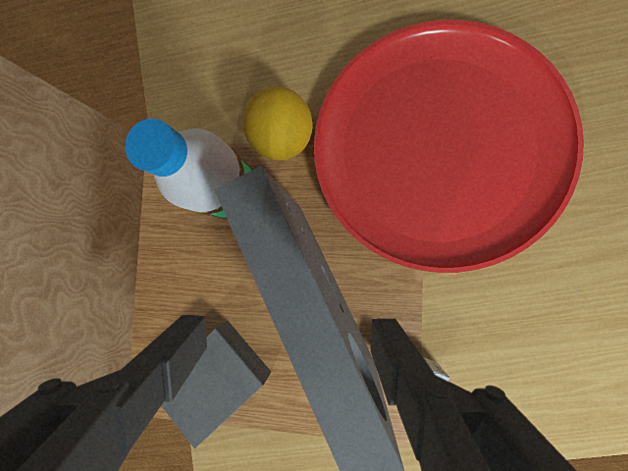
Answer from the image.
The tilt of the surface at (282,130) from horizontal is 37 degrees.
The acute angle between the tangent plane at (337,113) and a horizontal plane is 24 degrees.
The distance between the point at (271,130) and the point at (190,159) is 91mm.
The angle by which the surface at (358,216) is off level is 20 degrees.
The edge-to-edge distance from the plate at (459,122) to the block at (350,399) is 27mm.
